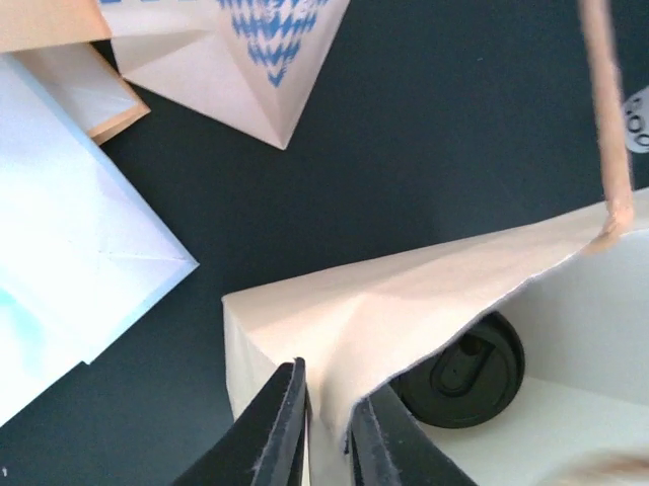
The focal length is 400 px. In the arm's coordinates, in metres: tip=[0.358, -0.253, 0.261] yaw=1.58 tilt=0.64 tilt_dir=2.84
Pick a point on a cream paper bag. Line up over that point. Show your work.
Cream paper bag: pixel (73, 71)
Going straight down, the gripper lands at: (264, 329)
Gap right in the image ≈ -0.159 m
Gap up in the image ≈ 0.200 m
Image right, in the arm's axes = (cos(yaw), sin(yaw)) = (cos(1.58), sin(1.58)) = (-0.009, 1.000)
Image up, in the arm's axes = (-sin(yaw), cos(yaw)) = (-1.000, -0.009)
Move = gap right × image right + gap up × image up = -0.159 × (-0.009, 1.000) + 0.200 × (-1.000, -0.009) = (-0.199, -0.161) m
Target = tip + move = (0.358, -0.253) + (-0.199, -0.161) = (0.159, -0.414) m
Distance to move = √((-0.199)² + (-0.161)²) = 0.256 m
Lined up already (within 0.02 m)? 0.256 ≥ 0.02, so no
